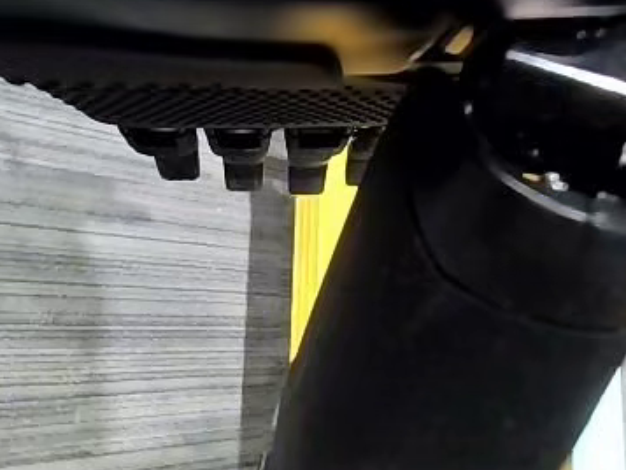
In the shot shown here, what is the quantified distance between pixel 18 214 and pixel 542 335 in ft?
1.99

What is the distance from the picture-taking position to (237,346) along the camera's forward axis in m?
0.71

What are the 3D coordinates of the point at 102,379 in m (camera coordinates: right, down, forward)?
(-0.243, 0.167, 0.602)

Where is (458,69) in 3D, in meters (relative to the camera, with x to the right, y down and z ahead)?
(0.017, -0.020, 0.063)

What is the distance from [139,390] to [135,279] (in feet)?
0.43

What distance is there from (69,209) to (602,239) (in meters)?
0.62

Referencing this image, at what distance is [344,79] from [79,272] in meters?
0.60

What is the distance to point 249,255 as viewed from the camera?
72.9 cm

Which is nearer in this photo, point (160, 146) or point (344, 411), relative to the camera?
point (344, 411)

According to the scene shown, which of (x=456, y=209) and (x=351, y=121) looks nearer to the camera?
(x=456, y=209)

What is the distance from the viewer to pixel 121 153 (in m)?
0.63

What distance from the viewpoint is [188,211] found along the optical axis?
2.223 feet

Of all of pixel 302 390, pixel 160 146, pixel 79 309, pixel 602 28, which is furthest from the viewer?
pixel 79 309

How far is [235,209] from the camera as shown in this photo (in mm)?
720

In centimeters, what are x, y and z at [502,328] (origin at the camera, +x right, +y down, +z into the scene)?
(2.3, 1.1, 6.5)

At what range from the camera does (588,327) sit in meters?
0.06

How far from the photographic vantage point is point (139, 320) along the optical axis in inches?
24.84

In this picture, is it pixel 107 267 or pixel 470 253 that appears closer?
pixel 470 253

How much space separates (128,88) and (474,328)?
5.9cm

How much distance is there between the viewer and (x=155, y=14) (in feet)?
0.17

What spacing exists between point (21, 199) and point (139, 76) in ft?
1.90

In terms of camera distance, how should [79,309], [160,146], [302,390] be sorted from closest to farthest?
[302,390] → [160,146] → [79,309]

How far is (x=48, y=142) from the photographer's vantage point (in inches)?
22.83
